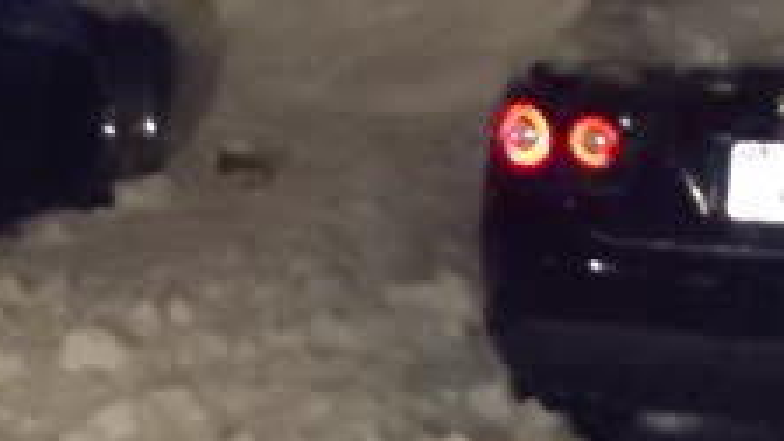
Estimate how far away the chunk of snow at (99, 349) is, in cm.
1185.2
